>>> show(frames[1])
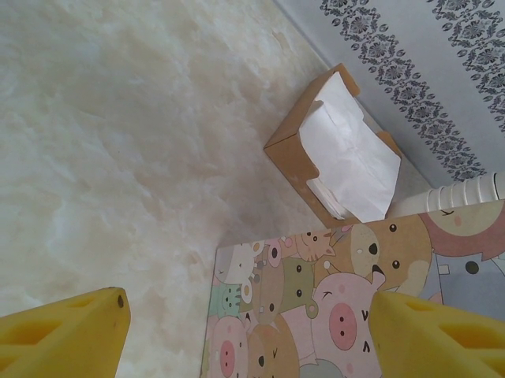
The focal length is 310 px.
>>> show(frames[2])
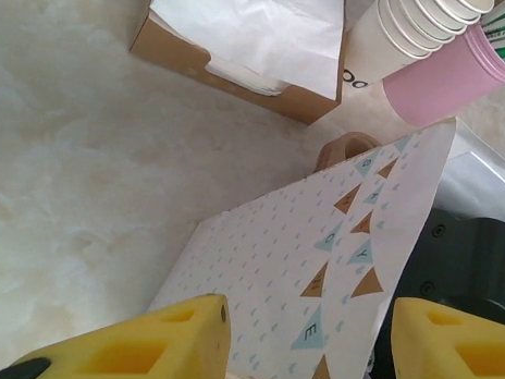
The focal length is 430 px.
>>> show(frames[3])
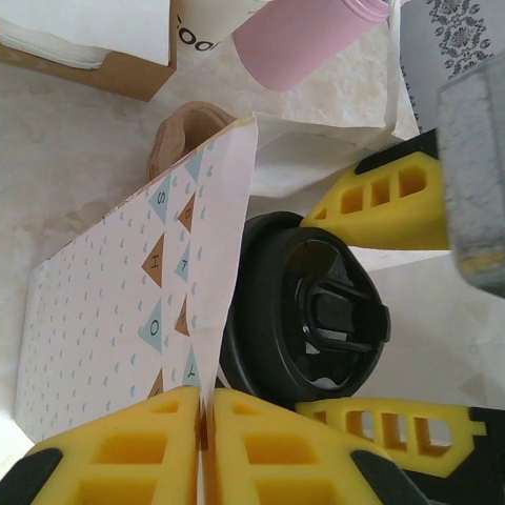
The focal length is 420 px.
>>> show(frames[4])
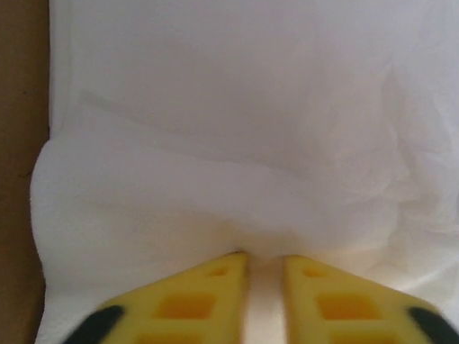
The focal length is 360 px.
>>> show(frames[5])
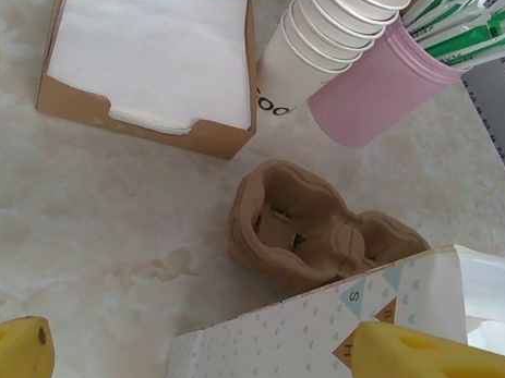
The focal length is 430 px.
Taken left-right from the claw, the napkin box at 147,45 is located 5.6 centimeters to the left.
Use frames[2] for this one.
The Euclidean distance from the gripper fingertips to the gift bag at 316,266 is 6.7 centimeters.
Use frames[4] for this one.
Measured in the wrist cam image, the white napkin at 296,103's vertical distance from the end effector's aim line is 4.5 centimeters up.
